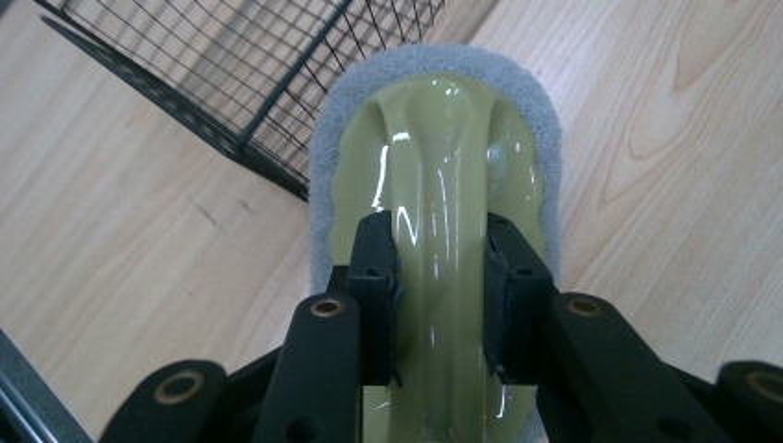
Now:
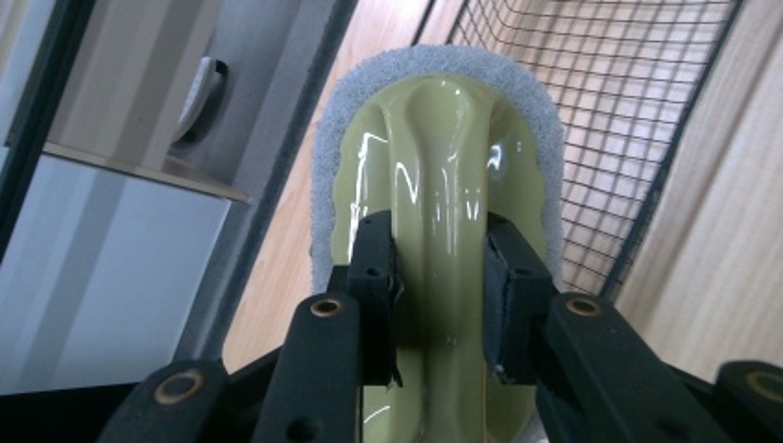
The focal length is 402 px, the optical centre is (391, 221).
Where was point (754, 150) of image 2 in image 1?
[518, 28]
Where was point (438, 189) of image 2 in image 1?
moved
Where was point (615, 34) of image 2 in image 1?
out of view
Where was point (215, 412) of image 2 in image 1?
on the gripper
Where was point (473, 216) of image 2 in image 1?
moved
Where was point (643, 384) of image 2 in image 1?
on the gripper
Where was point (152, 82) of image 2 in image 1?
out of view
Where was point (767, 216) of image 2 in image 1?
hidden
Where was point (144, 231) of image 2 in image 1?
out of view
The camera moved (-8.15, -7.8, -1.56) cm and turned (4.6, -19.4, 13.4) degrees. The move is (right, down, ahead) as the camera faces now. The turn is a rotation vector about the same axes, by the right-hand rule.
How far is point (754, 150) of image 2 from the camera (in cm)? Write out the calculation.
Match in image 1: (518, 28)
Lens distortion: small
With the camera's turn undone = (518, 28) rotated by (-4.6, 19.4, -13.4) degrees = (627, -5)
Parallax in y = -5 − 150 = -155 px
Pixels from centre = -5 − 221 = -226 px
Depth = (focal length × move down − pixels from centre × move ahead) / parallax = (402 × (-7.8) − (-226) × (-1.56)) / (-155) = (-3135.6 − 352.56) / (-155) = -3488.16 / (-155) = 22.5 cm
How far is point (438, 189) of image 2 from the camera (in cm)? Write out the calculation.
Match in image 1: it moved, so can't triangulate
Estimated depth ≈ 9.0 cm
